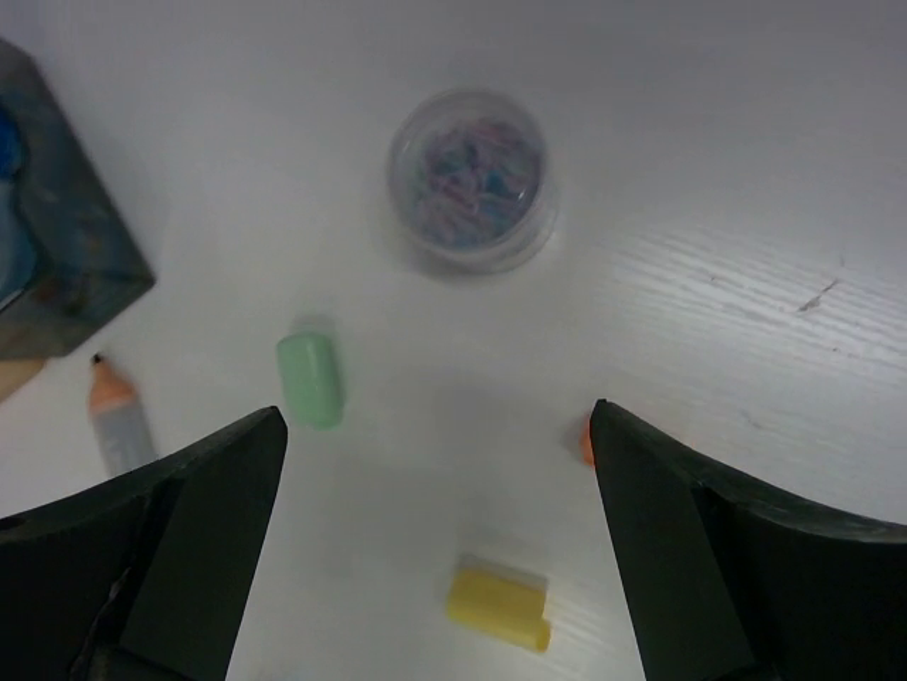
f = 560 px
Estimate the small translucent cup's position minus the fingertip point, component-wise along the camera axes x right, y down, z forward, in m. [0.010, -0.079, 0.052]
